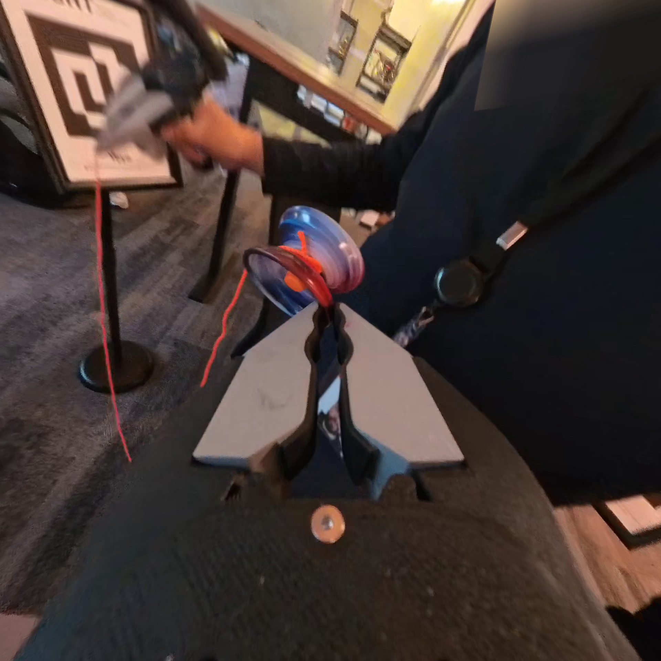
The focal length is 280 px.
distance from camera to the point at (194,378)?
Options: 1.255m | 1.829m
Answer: 1.255m
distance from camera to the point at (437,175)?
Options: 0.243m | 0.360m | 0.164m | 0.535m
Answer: 0.243m
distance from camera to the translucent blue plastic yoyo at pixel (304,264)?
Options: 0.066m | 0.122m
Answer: 0.122m
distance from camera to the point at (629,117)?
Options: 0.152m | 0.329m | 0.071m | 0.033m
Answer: 0.152m
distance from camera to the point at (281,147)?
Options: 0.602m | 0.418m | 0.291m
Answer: 0.418m
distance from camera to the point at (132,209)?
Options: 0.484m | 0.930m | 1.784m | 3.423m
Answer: 1.784m
